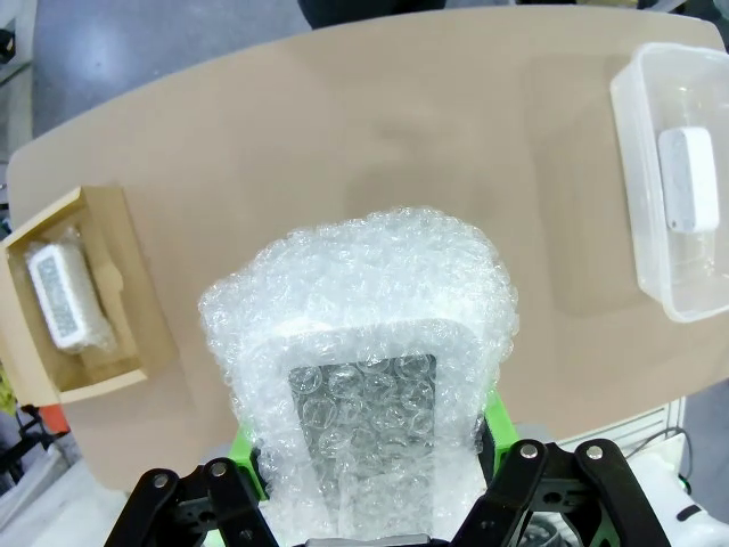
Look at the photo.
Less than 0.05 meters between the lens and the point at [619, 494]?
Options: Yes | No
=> No
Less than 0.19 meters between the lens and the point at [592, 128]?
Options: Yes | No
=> No
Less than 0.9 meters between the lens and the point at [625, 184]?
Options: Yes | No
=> Yes
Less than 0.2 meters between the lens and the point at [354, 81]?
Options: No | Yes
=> No
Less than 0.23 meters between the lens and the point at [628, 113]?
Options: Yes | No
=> No
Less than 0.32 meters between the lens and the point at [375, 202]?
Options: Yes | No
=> No
